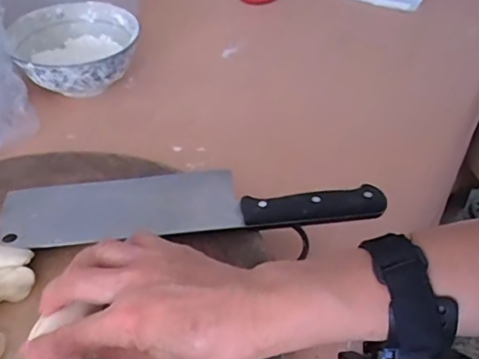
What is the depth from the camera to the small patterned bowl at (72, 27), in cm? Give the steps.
Opposite edges: (6, 32), (139, 32)
Actual size across the line of sight ≈ 15.2 cm
Size in the image = 139 - 6 = 133 px
Focal length ≈ 530 px
Distance from the camera = focal length * actual size / size in the image = 530 * 15.2 / 133 = 60.6 cm
